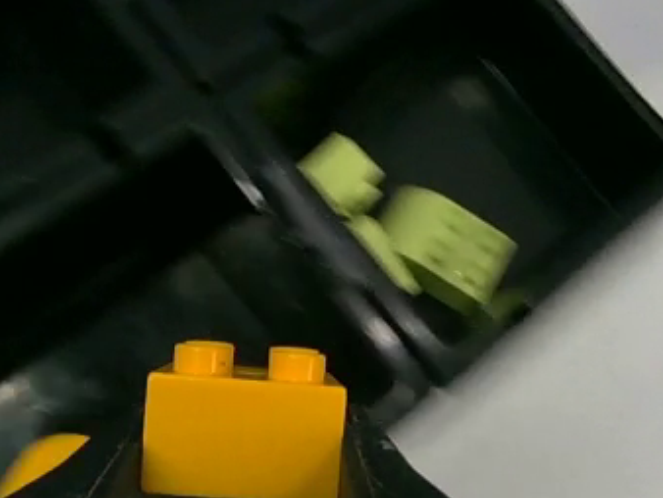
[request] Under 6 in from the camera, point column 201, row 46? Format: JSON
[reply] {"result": false}
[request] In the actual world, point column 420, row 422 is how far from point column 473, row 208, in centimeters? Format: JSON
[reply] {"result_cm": 9.7}
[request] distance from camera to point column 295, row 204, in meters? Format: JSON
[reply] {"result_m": 0.236}
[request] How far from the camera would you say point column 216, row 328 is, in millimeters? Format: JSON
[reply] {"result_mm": 295}
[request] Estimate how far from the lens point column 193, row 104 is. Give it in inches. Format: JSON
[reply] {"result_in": 9.4}
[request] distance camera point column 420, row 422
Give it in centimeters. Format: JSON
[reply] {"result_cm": 30.5}
